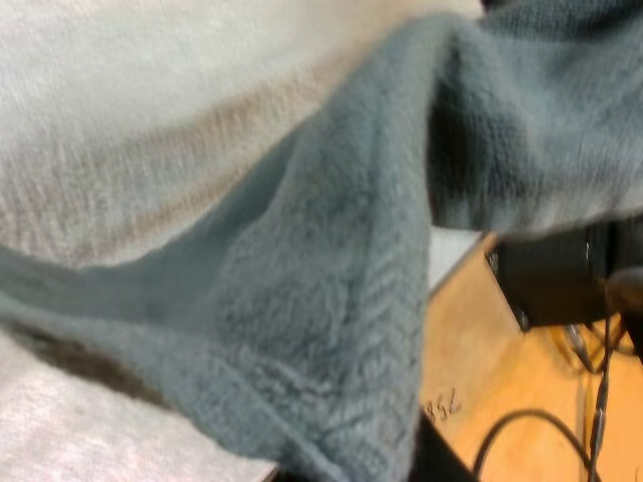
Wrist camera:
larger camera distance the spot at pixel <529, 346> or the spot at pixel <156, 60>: The spot at pixel <529, 346>
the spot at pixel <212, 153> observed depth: 36.7 cm
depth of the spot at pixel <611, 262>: 52.7 cm
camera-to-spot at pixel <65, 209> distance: 30.7 cm
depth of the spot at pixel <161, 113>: 34.9 cm
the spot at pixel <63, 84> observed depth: 31.5 cm
